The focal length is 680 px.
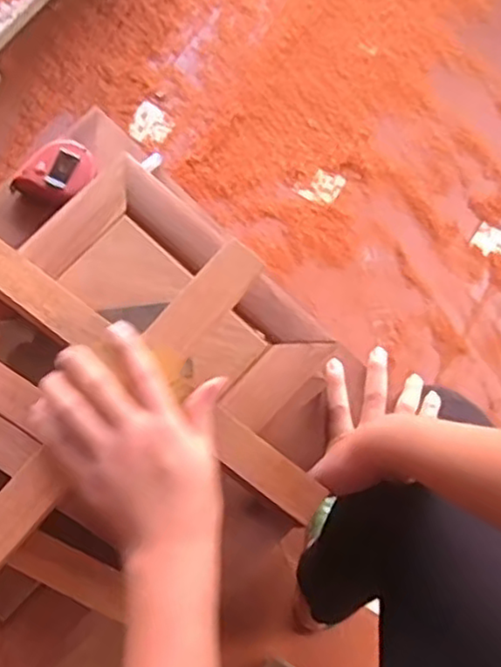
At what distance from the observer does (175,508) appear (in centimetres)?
39.9

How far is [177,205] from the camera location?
0.568m

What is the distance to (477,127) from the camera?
4.344ft

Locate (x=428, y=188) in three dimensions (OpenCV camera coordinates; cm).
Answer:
(29.1, -23.7, 126.9)

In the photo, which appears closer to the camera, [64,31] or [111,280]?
[111,280]

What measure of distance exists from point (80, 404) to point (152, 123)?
90.0 centimetres

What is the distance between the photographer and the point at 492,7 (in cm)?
140.7

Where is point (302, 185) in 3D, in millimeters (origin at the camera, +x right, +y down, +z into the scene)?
(77, -244, 1230)

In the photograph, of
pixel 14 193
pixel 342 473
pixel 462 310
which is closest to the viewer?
pixel 342 473

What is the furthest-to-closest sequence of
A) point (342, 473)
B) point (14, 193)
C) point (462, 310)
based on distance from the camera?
point (462, 310) → point (14, 193) → point (342, 473)

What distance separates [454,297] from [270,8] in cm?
62.0

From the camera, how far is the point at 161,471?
40.9cm

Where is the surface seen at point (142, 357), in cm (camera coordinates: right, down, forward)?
(-7.4, 1.8, 45.0)

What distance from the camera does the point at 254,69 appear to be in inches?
50.14

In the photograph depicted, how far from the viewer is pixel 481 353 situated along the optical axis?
1207 millimetres

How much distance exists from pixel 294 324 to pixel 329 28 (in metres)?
0.936

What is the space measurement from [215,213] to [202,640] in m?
0.900

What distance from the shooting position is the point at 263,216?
1.201 metres

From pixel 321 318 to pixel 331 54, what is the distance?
0.486 m

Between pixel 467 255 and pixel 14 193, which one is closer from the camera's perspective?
pixel 14 193

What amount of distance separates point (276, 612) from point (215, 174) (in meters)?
0.727

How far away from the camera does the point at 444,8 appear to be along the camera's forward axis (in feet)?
4.518
